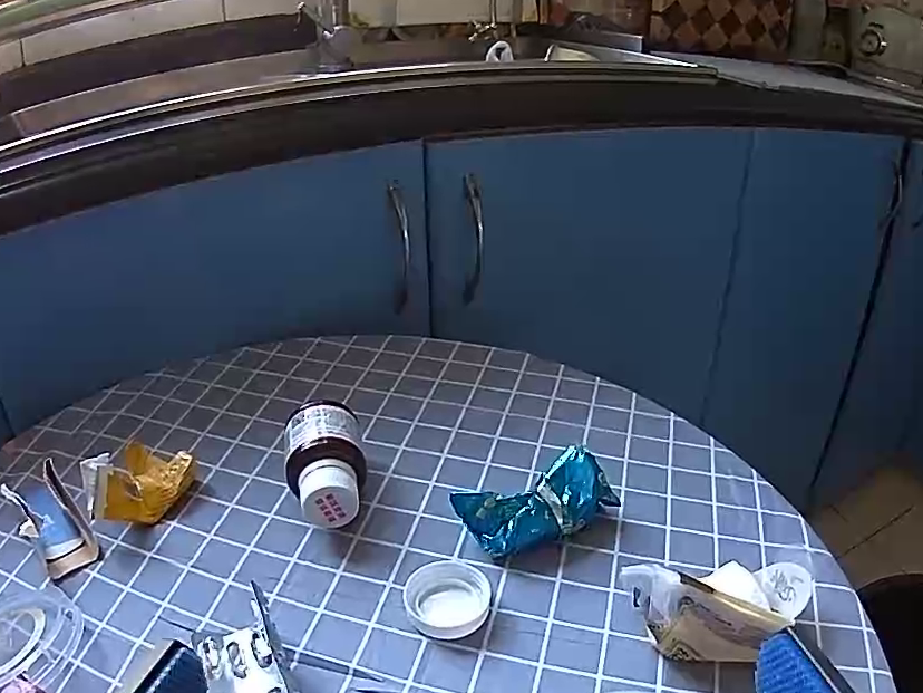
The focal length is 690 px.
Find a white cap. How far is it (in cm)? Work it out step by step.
Pixel: (324, 488)
Edge pixels: (322, 460), (336, 528)
Size in pixels = √((336 - 322)² + (528 - 460)²) = 69 px
Physical size ≈ 3.6 cm
Depth = focal length × physical size / size in pixels = 690 × 3.6 / 69 = 36.0 cm
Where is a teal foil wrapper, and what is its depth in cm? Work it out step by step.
Pixel: (566, 498)
Edge pixels: (470, 530), (604, 477)
Size in pixels = √((604 - 470)² + (530 - 477)²) = 144 px
Physical size ≈ 7.5 cm
Depth = focal length × physical size / size in pixels = 690 × 7.5 / 144 = 35.9 cm
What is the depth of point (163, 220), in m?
0.44
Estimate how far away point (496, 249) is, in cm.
58.4
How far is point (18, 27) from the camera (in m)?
0.54
